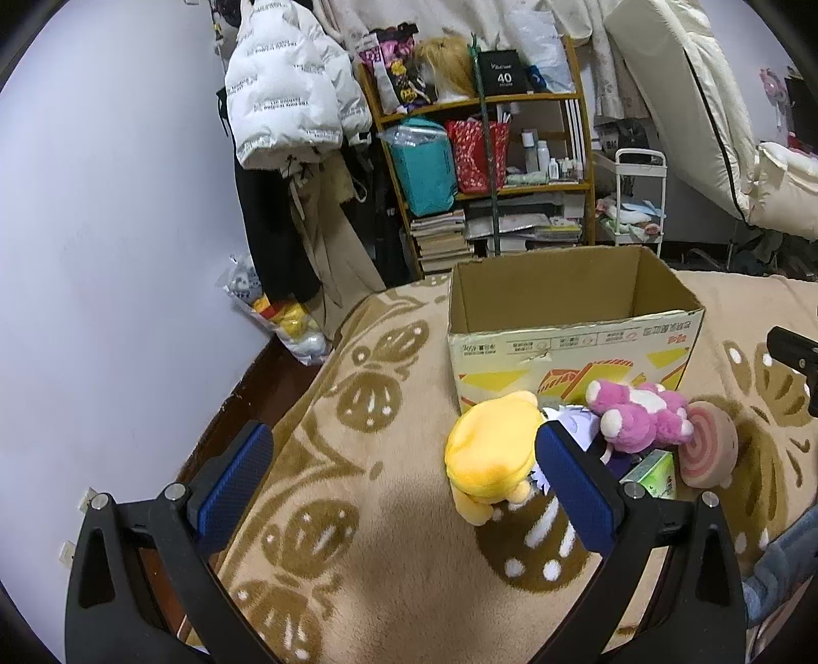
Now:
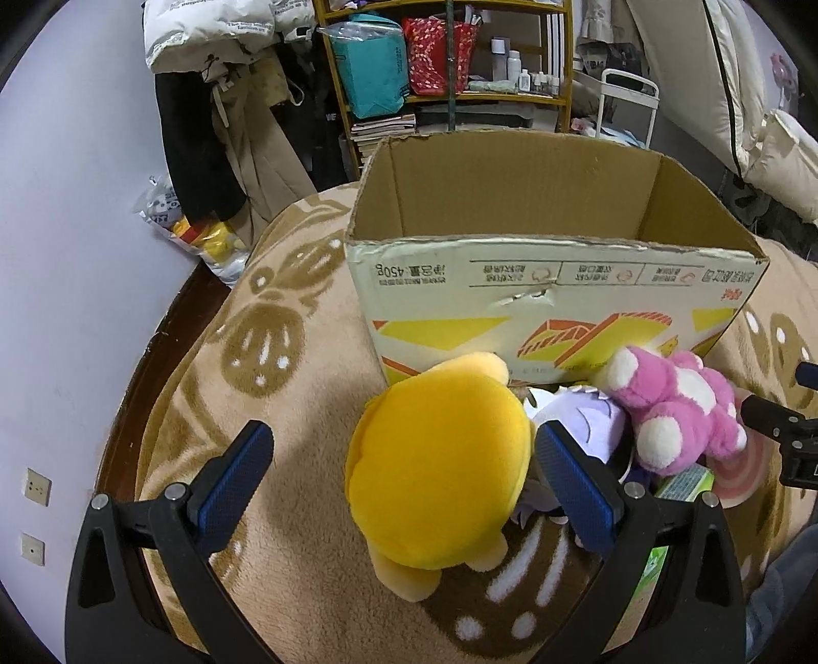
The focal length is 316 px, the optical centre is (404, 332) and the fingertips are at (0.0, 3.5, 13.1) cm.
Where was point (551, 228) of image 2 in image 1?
[548, 319]
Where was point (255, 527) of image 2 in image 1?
[369, 511]
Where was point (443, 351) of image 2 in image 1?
[495, 391]
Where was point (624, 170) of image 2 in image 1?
[613, 264]
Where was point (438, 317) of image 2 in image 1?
[493, 371]
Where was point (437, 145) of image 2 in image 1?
[487, 266]
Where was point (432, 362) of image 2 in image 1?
[489, 398]
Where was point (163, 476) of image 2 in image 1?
[283, 488]
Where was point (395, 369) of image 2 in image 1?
[467, 404]
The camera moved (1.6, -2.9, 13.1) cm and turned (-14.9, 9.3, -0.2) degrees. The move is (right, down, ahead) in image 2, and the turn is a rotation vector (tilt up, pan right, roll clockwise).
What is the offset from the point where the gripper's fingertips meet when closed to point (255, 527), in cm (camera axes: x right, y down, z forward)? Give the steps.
In image 1: (369, 511)
Lens distortion: too large to triangulate
Depth ≈ 16.2 cm
Right of the camera ≈ -9.8 cm
Down from the camera ≈ 12.9 cm
Offset = (right, down, depth) − fingertips = (-9.8, 12.9, 16.2) − (0.0, 3.5, 13.1) = (-9.8, 9.4, 3.1) cm
Between the fingers? no
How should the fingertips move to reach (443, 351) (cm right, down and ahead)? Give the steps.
In image 1: (495, 391)
Lens distortion: too large to triangulate
Depth ≈ 16.2 cm
Right of the camera = (x − centre x) × depth ÷ focal length = (443 − 404) × 16.2 ÷ 316 = 2.0 cm
Down from the camera = (y − centre y) × depth ÷ focal length = (351 − 332) × 16.2 ÷ 316 = 1.0 cm
Offset = (right, down, depth) − fingertips = (2.0, 1.0, 16.2) − (0.0, 3.5, 13.1) = (2.0, -2.5, 3.1) cm
Between the fingers? no
